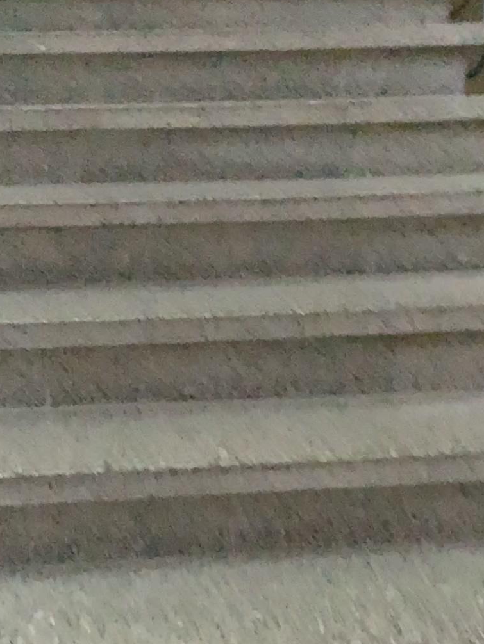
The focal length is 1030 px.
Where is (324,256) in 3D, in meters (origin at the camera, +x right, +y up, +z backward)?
(0.16, 0.13, -2.01)

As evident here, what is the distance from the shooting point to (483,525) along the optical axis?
152 cm

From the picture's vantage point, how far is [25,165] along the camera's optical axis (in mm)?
2272

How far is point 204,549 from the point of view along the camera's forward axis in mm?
1527

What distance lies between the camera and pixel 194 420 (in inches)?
66.1

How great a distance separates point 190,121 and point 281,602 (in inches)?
47.6

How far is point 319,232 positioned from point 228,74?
68 cm

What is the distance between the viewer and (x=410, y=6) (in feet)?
9.19

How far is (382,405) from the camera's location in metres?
1.70

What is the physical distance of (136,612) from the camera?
138 centimetres

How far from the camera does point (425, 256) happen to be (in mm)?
2020

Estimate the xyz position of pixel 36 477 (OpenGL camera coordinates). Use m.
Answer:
(-0.29, -0.22, -1.46)

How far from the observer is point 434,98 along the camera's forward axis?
7.62 ft

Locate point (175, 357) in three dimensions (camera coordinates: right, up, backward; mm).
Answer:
(-114, -61, -1759)
